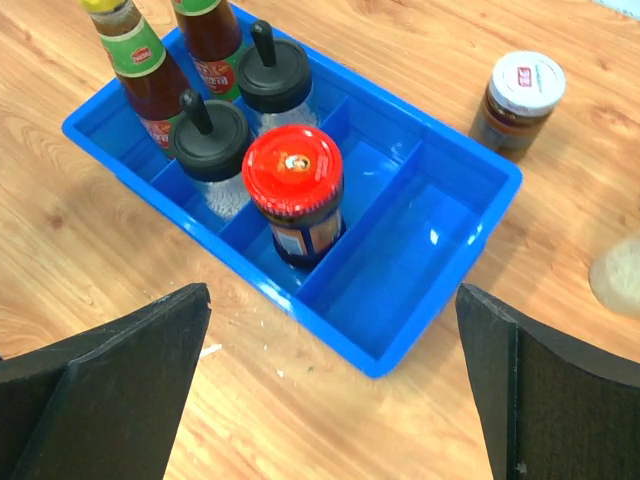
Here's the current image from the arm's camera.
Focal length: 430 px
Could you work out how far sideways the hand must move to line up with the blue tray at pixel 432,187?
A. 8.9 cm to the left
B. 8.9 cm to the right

B

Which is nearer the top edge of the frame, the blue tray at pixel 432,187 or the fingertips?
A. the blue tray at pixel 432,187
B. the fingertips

A

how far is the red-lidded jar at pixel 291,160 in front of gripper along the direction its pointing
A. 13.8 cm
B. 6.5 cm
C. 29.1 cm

A

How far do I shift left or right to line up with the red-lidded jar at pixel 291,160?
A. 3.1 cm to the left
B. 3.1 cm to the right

A

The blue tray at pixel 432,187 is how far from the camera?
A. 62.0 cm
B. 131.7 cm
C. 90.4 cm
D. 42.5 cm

D

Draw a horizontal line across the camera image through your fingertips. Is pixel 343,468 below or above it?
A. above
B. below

B

